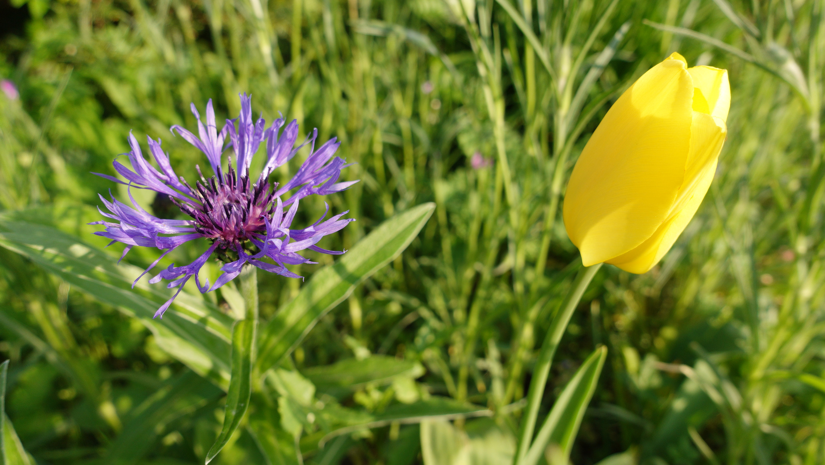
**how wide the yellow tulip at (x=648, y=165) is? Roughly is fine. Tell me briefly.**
The width of the yellow tulip at (x=648, y=165) is 1 inch.

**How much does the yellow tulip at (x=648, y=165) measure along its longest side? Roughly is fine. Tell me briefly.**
The true length of the yellow tulip at (x=648, y=165), not its pixel size, is 2 inches.

